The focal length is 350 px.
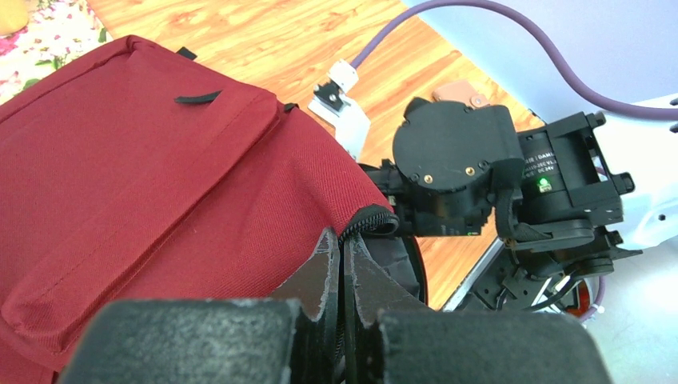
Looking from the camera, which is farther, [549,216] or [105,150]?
[105,150]

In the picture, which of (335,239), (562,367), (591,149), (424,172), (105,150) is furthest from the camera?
(105,150)

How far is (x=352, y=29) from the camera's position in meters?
0.592

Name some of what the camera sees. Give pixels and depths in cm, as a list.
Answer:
- student bag (144, 161): 30.9 cm

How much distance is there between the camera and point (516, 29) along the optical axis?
59.3cm

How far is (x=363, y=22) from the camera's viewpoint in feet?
1.989

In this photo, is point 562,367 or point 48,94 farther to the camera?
point 48,94

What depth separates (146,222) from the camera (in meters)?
0.259

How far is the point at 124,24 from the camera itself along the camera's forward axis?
0.490 metres

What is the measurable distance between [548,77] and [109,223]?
685 millimetres

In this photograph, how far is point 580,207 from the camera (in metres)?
0.208

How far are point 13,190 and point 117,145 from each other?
86 mm

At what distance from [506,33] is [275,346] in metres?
0.714

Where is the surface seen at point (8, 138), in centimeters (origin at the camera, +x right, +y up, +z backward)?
(-30.7, 5.2, -31.2)

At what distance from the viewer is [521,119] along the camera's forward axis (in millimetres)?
593

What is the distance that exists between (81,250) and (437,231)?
264mm

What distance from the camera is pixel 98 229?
0.260 m

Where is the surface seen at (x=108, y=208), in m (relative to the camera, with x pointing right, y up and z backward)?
(-0.186, -0.010, -0.269)
